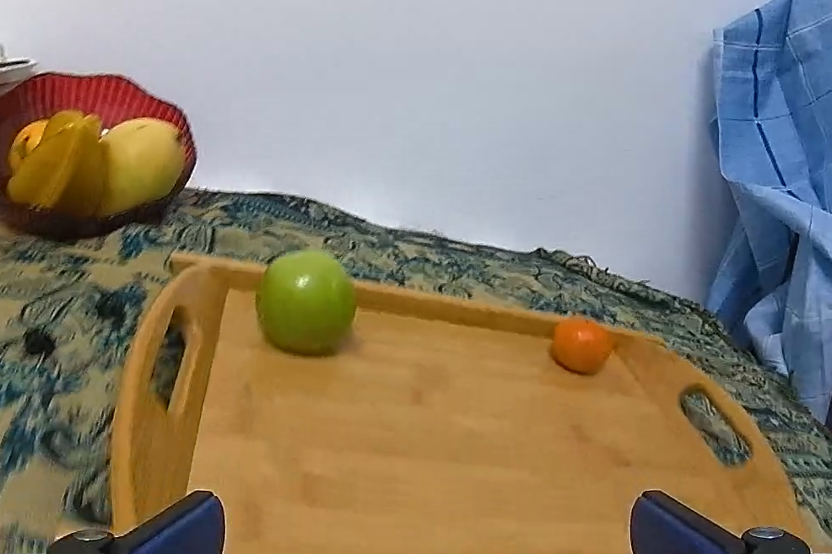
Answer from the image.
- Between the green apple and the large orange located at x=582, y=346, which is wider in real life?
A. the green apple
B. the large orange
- A
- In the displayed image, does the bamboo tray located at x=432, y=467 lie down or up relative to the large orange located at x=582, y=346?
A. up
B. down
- B
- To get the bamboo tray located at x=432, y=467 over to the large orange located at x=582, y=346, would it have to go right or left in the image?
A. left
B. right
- B
